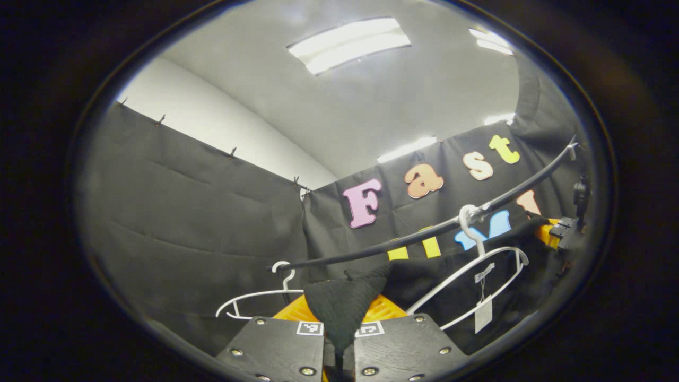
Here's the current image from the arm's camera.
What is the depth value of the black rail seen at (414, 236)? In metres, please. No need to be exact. roughly 0.25 meters
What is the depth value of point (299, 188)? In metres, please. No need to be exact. roughly 1.50 meters
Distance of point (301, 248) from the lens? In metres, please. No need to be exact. roughly 1.08 meters
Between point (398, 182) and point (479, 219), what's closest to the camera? point (479, 219)
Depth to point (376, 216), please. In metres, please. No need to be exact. roughly 1.05 meters
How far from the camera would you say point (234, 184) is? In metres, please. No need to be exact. roughly 0.97 meters
